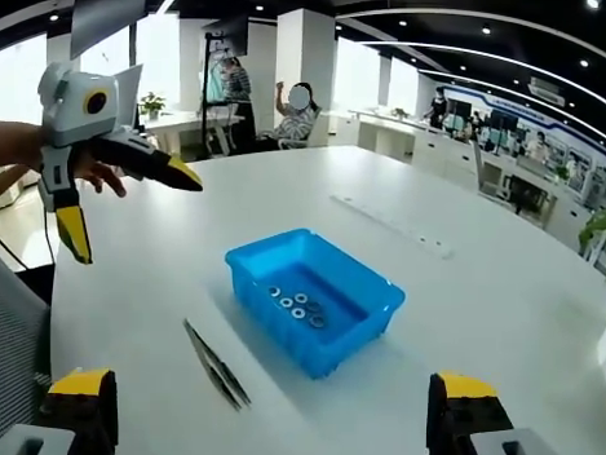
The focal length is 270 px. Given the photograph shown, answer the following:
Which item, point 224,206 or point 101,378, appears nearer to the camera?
point 101,378

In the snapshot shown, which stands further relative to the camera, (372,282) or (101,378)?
(372,282)

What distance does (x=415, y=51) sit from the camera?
4748 millimetres

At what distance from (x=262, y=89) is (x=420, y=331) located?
4495mm

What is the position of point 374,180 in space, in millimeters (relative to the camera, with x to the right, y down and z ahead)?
(214, -143, 793)

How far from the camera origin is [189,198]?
56.1 cm

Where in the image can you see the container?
(372, 313)

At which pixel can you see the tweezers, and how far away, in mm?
(219,365), 222 mm

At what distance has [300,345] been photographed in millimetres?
219

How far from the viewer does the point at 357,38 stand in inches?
173.05

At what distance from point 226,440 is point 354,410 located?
0.111 metres

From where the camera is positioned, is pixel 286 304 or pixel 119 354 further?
pixel 286 304

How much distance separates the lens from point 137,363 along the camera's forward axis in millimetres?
203

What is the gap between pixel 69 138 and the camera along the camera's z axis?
0.173 metres

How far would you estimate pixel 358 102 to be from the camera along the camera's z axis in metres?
4.884

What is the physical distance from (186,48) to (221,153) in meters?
2.297

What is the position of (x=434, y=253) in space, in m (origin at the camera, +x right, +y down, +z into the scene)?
(0.237, 0.042, 0.447)

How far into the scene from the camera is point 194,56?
127.83 inches

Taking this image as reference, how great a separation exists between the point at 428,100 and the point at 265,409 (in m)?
6.863
